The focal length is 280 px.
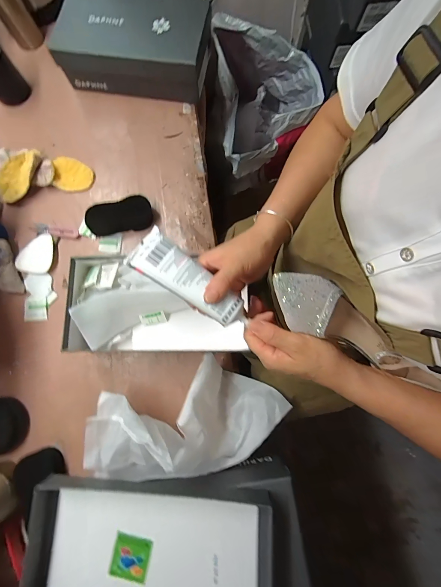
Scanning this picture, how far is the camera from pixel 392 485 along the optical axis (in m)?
1.144

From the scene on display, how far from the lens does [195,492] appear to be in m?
0.385

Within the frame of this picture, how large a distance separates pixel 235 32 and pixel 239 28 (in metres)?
0.013

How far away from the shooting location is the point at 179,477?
1.431ft

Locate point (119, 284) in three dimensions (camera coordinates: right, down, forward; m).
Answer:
(-0.173, -0.017, 0.478)

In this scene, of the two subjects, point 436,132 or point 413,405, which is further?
point 413,405

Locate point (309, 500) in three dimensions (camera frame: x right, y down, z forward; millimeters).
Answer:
(350, 816, 1177)

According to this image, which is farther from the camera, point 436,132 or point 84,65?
point 84,65

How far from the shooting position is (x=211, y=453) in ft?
1.478

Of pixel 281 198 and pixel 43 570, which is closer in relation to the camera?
pixel 281 198

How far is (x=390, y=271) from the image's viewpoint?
0.878ft

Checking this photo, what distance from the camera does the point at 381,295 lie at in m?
0.281

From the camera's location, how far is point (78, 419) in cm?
50.2

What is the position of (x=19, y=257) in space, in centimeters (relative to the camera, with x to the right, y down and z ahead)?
(-39.6, -7.3, 54.1)

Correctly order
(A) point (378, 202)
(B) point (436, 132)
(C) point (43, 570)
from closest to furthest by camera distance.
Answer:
1. (B) point (436, 132)
2. (A) point (378, 202)
3. (C) point (43, 570)

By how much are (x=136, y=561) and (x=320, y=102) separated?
0.957 metres

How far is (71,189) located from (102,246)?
0.484ft

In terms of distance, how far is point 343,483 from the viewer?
1.185m

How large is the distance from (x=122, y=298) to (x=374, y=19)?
69.7 centimetres

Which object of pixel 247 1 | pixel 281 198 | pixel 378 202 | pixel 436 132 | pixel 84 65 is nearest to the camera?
pixel 436 132

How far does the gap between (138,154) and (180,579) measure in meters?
0.715

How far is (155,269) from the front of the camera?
32.1 centimetres

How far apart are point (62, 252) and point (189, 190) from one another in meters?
0.285
